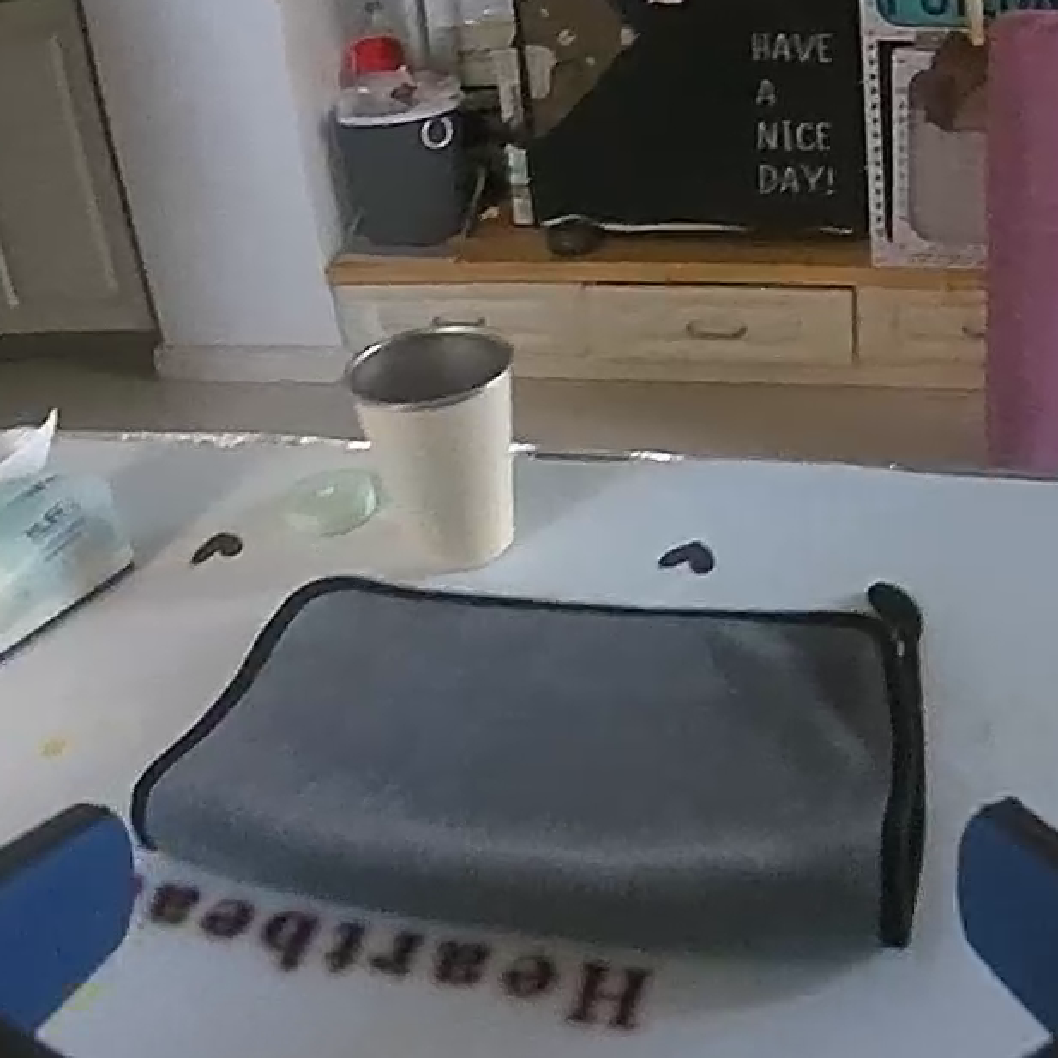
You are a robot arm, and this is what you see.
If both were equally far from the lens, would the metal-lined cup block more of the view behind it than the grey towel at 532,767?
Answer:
no
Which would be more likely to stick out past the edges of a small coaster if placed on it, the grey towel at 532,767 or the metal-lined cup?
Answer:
the grey towel
